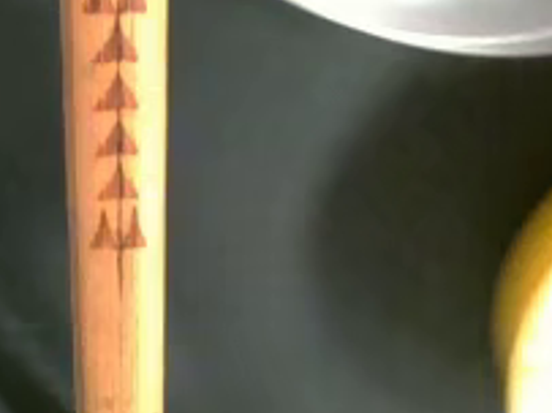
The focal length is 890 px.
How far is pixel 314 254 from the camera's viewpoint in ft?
0.805

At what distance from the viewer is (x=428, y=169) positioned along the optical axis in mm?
241

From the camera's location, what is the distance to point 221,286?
0.806 feet

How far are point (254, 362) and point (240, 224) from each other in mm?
42

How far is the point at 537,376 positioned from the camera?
0.727 ft

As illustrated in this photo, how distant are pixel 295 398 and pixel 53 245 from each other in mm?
82

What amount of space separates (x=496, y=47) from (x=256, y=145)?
6.3cm

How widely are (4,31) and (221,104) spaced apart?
59 millimetres

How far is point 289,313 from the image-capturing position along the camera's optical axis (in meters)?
0.250

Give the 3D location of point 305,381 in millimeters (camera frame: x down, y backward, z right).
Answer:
(50, -257, 8)

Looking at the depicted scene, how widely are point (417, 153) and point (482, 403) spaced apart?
7.8 cm

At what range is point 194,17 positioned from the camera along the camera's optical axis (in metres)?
0.223

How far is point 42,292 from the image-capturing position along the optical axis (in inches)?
9.47

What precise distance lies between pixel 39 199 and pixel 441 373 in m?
0.123

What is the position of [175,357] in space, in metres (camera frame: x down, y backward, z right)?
(0.043, -0.251, -0.029)

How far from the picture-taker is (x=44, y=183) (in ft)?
0.759

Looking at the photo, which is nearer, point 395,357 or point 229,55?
point 229,55

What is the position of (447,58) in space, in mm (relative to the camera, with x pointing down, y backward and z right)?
(-37, -233, 42)

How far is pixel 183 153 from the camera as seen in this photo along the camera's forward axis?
0.766 ft

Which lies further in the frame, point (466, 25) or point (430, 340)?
point (430, 340)
